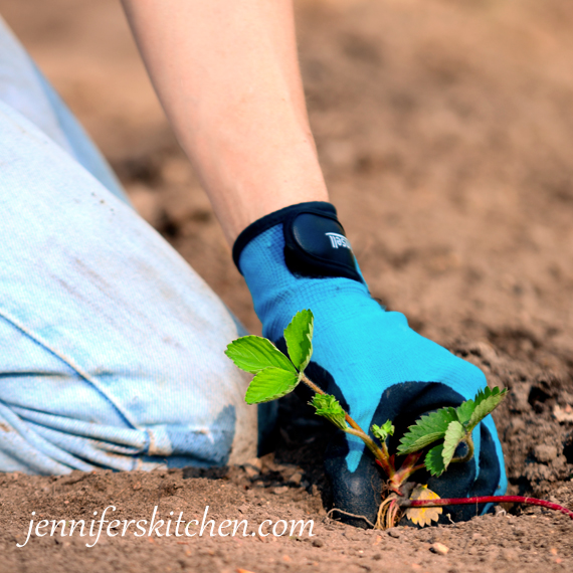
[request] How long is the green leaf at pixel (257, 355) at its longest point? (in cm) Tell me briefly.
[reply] Around 3.4 centimeters, longest side.
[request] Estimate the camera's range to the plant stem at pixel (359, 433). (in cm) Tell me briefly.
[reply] The depth is 36.3 centimeters.
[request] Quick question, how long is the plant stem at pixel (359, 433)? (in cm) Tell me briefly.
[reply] 6.9 centimeters, roughly.
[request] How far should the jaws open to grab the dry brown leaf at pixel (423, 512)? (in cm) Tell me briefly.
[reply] Approximately 2.0 centimeters.
